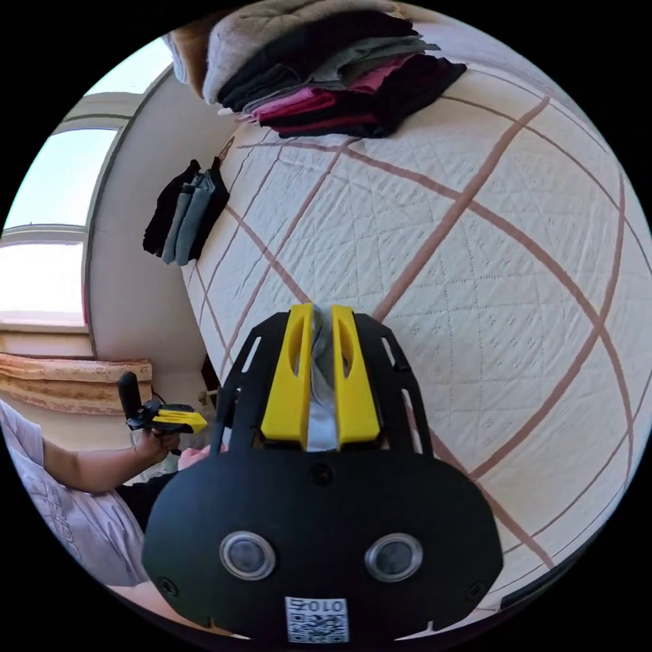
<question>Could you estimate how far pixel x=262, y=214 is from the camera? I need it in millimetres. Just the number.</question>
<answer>307</answer>
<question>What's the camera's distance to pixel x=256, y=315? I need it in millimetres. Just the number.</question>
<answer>295</answer>
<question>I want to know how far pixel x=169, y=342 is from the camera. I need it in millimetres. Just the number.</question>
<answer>1219</answer>
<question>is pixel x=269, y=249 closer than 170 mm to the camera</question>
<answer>Nope.</answer>
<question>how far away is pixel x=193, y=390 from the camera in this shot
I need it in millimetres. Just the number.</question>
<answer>1458</answer>
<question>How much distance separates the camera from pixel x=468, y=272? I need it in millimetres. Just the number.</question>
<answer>137</answer>
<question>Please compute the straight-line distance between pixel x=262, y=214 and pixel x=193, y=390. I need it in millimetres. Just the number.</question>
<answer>1772</answer>
